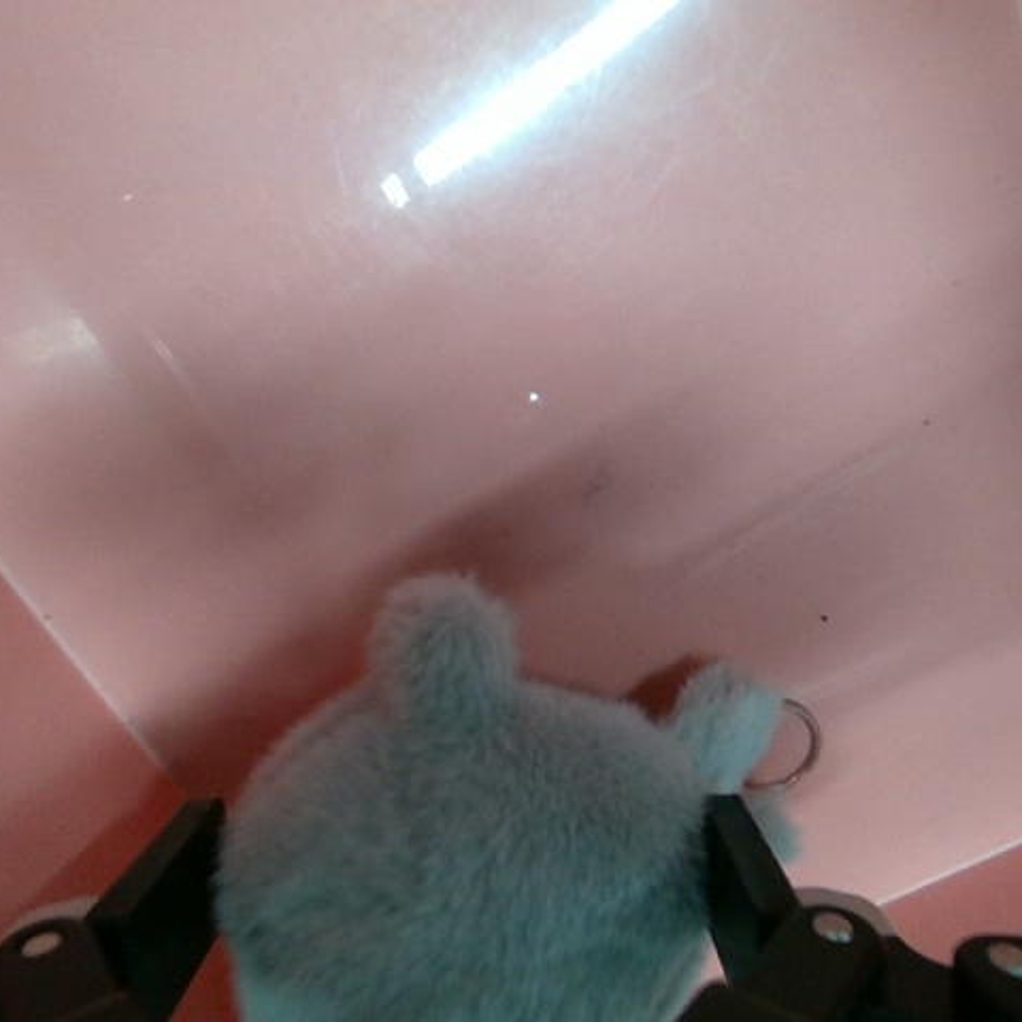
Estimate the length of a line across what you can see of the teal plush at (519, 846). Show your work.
Actual size ≈ 7.8 cm
Opposite edges: (257, 770), (704, 901)
Size in the image = √((704 − 257)² + (901 − 770)²) = 466 px
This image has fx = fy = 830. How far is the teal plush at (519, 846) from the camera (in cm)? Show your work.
Distance = focal length × actual size / size in the image = 830 × 7.8 / 466 = 13.9 cm
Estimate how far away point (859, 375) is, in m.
0.16
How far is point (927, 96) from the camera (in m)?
0.14
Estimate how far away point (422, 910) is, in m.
0.12
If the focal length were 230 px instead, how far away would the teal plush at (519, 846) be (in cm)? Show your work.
Distance = focal length × actual size / size in the image = 230 × 7.8 / 466 = 3.8 cm
